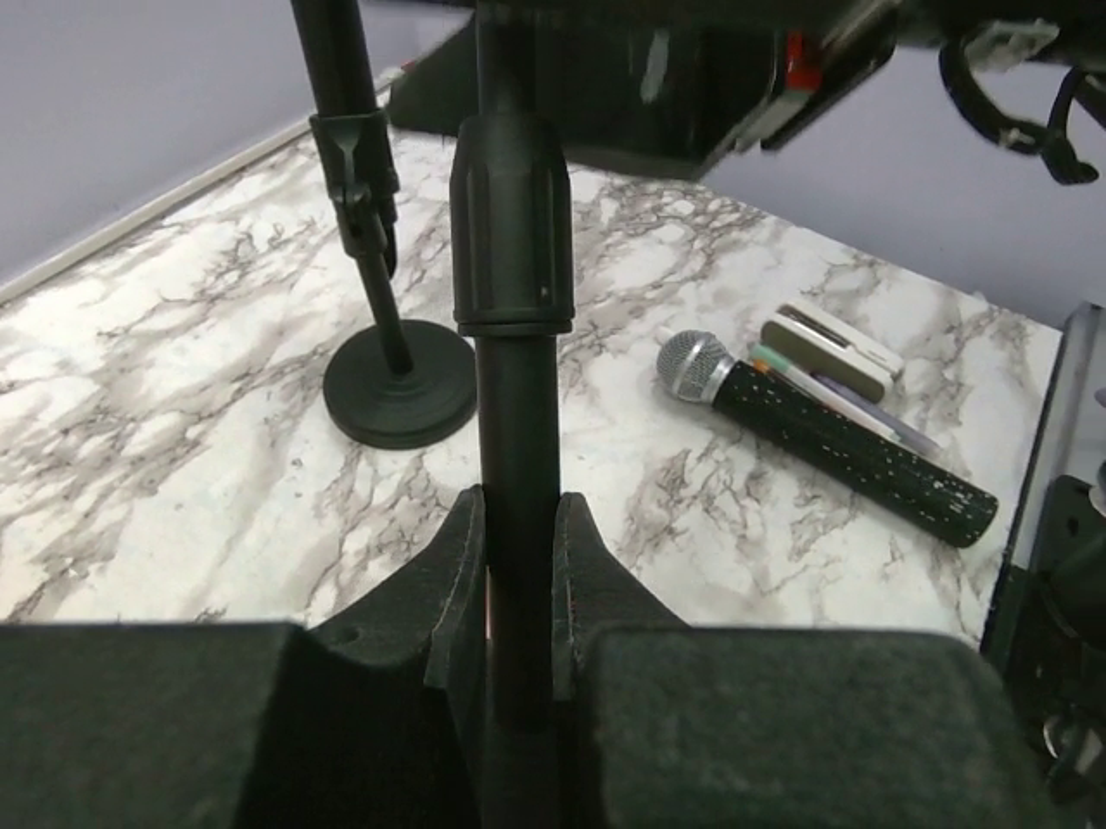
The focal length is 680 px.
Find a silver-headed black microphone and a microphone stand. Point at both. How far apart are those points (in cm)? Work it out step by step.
Silver-headed black microphone: at (700, 372), depth ≈ 46.1 cm
Microphone stand: at (401, 379), depth ≈ 47.2 cm
Gap across the image ≈ 20.6 cm
Depth gap = 47.2 - 46.1 = 1.1 cm
Total distance = sqrt(gap across the image^2 + depth gap^2) = sqrt(20.6^2 + 1.1^2) = 20.6 cm
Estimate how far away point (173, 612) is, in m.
0.38
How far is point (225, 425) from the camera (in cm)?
46.3
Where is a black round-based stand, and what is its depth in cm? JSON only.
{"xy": [386, 410], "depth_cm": 45.9}
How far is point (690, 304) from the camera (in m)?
0.56
